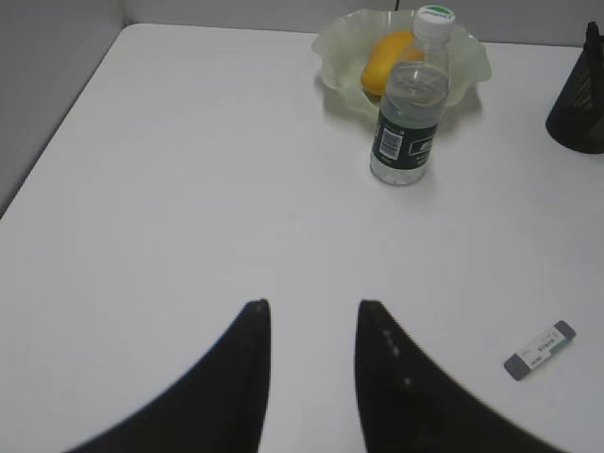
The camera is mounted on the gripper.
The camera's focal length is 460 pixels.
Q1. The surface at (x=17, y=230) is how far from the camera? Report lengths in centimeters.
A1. 43.4 cm

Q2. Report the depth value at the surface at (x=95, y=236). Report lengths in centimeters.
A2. 43.3 cm

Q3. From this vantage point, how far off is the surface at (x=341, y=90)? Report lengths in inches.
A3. 20.8 in

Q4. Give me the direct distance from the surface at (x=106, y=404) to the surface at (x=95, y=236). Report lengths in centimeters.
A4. 15.9 cm

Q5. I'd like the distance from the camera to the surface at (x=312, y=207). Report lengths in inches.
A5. 18.3 in

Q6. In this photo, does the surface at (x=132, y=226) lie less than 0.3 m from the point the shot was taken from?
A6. no

